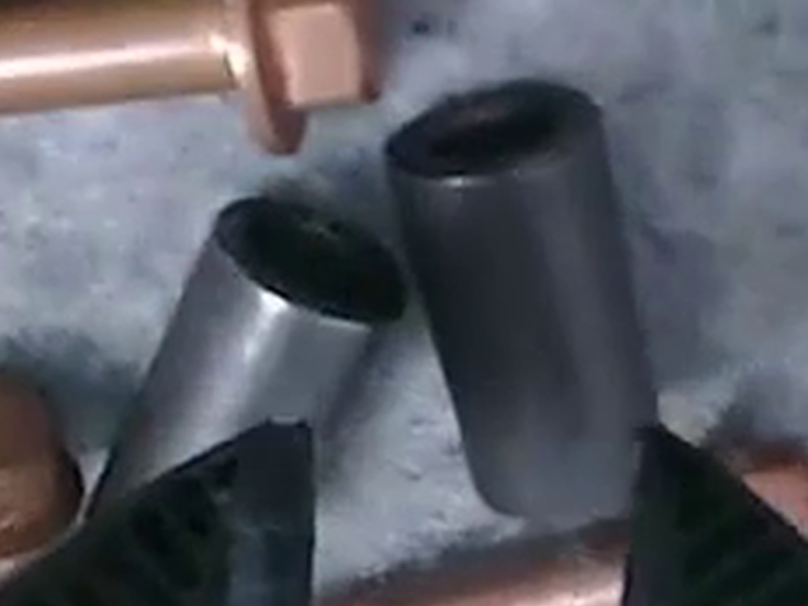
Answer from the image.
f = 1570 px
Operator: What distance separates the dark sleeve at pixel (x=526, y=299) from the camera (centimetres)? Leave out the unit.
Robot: 13.2
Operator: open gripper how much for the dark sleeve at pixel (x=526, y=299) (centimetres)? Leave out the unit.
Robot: 1.8
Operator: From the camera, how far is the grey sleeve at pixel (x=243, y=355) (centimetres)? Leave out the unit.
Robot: 13.5
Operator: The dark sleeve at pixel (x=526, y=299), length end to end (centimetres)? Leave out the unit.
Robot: 4.0
